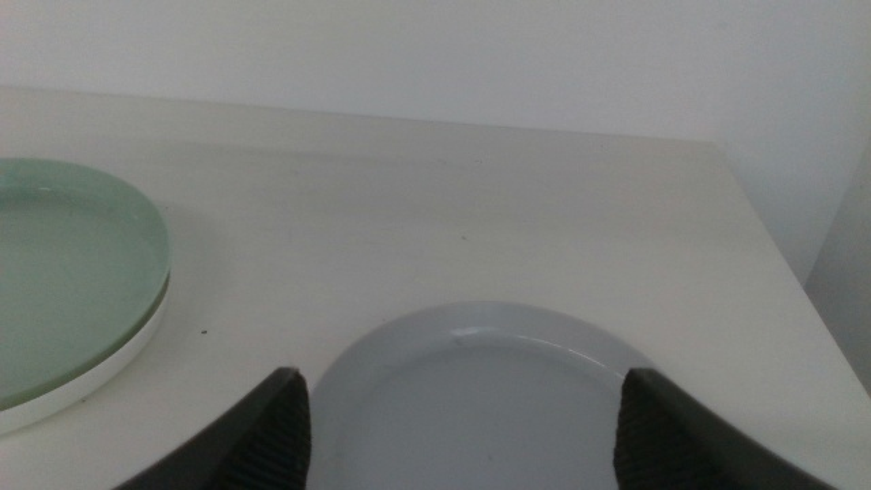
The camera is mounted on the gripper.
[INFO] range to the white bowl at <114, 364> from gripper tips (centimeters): 26
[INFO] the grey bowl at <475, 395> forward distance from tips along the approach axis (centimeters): 16
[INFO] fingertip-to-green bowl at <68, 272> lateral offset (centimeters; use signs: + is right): -24
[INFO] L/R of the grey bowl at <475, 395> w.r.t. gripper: right
